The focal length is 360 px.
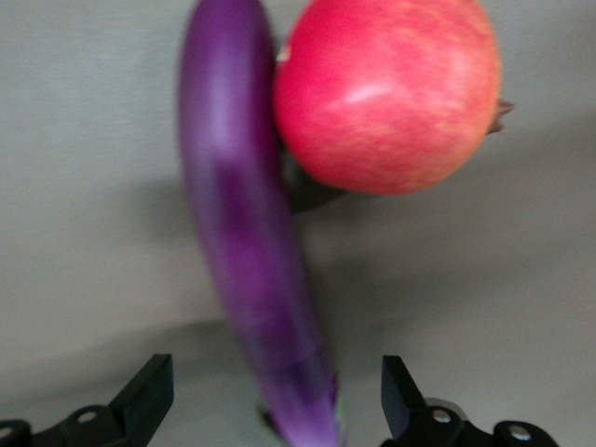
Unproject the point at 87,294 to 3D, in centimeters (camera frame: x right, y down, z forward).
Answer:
(-10.0, 3.1, 16.7)

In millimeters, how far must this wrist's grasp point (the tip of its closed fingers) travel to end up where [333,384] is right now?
29

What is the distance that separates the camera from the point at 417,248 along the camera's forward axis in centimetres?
19.0

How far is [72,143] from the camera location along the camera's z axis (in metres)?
0.152

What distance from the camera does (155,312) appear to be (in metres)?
0.175

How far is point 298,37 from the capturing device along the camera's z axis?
11.8cm

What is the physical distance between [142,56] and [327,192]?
0.099m

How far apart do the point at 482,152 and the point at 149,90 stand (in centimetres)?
16.3

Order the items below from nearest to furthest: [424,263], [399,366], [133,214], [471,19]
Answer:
[471,19] → [399,366] → [133,214] → [424,263]

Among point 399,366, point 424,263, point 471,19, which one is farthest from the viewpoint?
point 424,263

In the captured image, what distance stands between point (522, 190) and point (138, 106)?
0.646ft

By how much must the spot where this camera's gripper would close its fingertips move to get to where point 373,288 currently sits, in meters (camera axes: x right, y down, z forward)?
(0.048, -0.030, 0.025)

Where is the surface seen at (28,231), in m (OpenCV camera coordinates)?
(-0.119, 0.002, 0.156)

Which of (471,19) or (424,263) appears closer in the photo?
(471,19)

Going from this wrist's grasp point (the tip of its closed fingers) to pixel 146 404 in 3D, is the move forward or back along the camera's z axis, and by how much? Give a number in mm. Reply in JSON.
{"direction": "back", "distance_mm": 38}

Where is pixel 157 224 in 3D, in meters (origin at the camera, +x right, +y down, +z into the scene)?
(-0.066, -0.001, 0.166)

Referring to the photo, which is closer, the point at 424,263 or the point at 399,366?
the point at 399,366

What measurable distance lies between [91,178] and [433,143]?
140 mm

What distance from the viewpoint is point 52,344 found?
16.9cm

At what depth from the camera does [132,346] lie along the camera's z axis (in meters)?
0.177

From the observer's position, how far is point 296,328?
0.494ft

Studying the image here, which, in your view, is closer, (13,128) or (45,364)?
(13,128)

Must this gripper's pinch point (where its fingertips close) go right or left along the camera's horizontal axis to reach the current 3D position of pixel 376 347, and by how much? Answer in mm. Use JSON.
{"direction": "right", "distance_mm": 52}

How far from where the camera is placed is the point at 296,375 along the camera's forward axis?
155 mm

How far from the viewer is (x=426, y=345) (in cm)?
20.5

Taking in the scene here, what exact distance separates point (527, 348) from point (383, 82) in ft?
0.661

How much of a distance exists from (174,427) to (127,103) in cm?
16.5
